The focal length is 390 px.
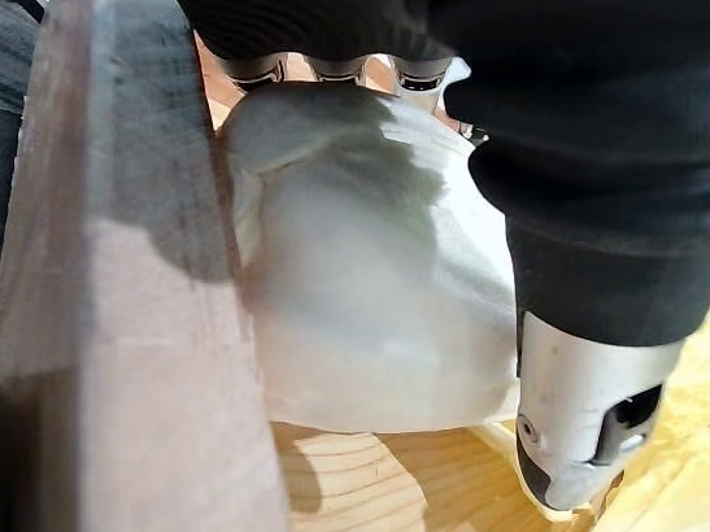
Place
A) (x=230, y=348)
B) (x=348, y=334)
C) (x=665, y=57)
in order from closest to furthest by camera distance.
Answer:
(x=665, y=57) < (x=230, y=348) < (x=348, y=334)

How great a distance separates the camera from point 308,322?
0.088 metres

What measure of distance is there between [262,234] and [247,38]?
42 mm

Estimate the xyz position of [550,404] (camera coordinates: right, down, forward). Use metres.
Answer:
(0.041, 0.029, 0.078)

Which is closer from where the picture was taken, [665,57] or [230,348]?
[665,57]

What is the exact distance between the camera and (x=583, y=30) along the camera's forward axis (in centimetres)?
4.0

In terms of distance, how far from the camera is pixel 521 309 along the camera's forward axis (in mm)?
76

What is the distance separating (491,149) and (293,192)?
0.049 meters

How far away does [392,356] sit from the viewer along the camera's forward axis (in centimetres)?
8.9

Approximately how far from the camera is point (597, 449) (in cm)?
7.9

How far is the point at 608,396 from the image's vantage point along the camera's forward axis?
0.234ft

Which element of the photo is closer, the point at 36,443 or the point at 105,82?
the point at 36,443

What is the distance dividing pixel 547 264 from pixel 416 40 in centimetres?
5.6

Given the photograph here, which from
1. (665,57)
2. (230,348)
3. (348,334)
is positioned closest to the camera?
(665,57)

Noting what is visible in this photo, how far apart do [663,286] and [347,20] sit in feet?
0.238

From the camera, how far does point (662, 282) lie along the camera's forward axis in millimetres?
57

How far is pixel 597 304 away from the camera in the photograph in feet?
0.204

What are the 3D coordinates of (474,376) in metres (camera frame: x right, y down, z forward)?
(0.030, 0.028, 0.094)

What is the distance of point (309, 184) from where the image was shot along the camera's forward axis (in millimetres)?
96

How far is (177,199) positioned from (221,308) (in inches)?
0.89

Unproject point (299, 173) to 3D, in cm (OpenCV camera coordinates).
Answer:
(-1.3, -2.3, 9.8)

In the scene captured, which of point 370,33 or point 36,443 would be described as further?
point 370,33

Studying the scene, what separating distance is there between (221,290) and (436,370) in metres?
0.053
